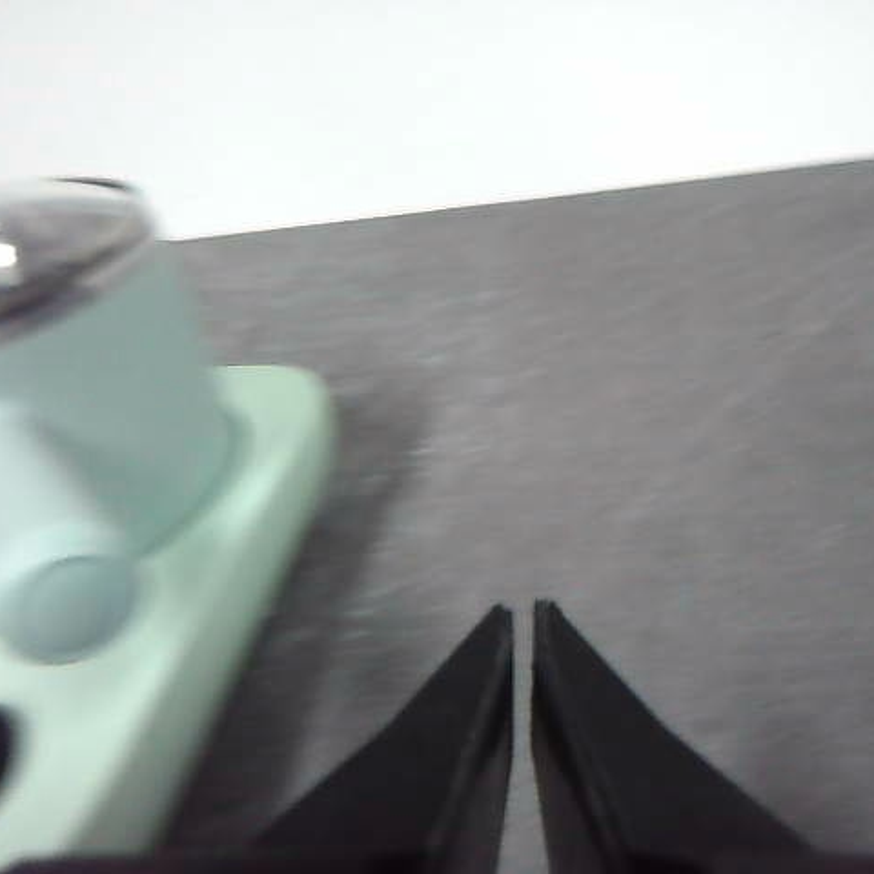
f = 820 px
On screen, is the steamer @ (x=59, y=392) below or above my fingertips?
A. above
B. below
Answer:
A. above
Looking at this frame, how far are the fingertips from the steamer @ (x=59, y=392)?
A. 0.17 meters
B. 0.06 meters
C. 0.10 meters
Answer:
A. 0.17 meters
